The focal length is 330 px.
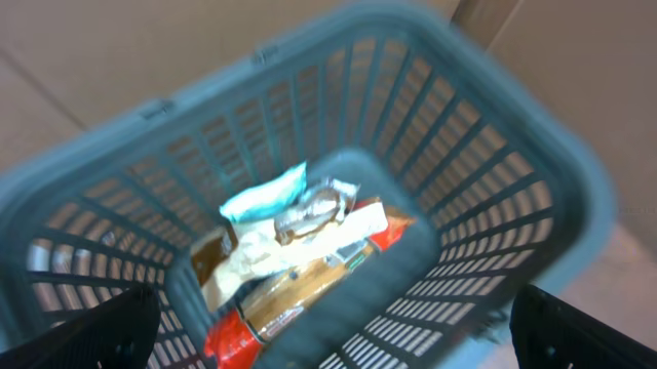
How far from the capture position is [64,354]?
2.45 inches

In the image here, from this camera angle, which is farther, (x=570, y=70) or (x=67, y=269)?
(x=570, y=70)

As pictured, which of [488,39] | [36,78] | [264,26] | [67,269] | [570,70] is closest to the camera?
[67,269]

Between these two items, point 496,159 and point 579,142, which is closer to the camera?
point 579,142

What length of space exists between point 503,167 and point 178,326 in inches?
16.61

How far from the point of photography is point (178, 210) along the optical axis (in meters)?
0.384

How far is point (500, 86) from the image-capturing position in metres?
0.287

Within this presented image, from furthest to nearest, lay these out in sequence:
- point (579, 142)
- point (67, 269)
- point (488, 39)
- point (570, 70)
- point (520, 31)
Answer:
point (488, 39)
point (520, 31)
point (570, 70)
point (67, 269)
point (579, 142)

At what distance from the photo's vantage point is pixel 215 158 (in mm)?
349

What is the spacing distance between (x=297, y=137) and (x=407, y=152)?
149 mm

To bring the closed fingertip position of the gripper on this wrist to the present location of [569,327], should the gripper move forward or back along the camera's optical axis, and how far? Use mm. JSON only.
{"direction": "back", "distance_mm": 27}

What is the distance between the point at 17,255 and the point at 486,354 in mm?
349

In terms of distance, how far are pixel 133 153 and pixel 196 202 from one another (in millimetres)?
126

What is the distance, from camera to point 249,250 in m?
0.388

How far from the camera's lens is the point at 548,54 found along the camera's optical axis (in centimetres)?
55.2

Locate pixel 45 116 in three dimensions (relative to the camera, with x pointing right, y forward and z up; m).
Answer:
(-0.325, 0.377, 0.079)

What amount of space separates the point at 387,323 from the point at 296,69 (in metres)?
0.299

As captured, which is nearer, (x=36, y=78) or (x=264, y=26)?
(x=36, y=78)

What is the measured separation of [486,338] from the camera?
0.730 ft

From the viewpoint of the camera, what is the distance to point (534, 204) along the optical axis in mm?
306

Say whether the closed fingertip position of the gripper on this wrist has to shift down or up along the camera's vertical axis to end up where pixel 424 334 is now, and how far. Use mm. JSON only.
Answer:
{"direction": "down", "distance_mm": 95}

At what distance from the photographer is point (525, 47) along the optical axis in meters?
0.585

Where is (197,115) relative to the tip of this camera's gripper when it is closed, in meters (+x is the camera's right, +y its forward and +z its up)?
(-0.113, 0.190, 0.094)

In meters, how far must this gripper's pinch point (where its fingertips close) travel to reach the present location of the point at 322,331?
0.381

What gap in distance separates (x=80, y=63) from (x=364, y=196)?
0.388 metres

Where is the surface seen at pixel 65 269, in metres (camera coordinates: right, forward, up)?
(-0.235, 0.293, -0.075)

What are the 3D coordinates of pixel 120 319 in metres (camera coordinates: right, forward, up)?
(-0.049, 0.078, -0.032)
